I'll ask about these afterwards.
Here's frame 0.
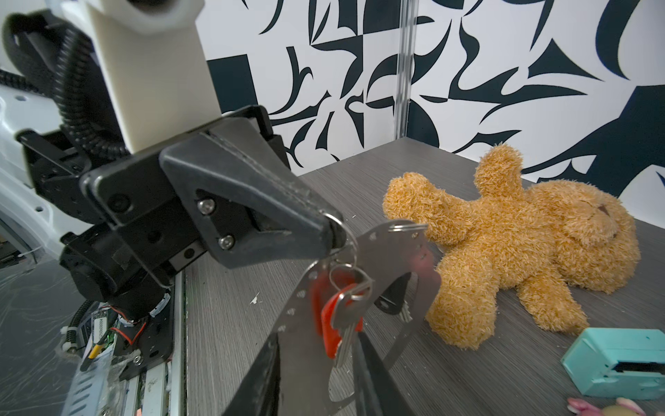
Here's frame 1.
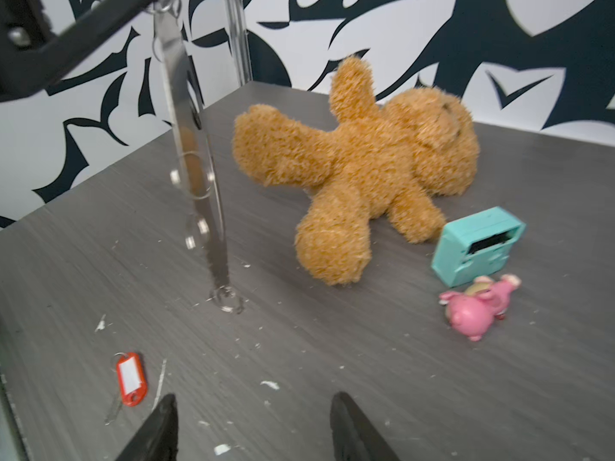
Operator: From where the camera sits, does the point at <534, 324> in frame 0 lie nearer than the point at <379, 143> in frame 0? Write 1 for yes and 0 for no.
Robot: 1
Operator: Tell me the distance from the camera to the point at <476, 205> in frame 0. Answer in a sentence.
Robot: The depth is 313 mm.
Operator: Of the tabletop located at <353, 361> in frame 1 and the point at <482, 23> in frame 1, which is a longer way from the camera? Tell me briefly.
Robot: the point at <482, 23> in frame 1
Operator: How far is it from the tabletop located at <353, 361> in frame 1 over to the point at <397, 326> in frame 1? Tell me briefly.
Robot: About 56 mm.
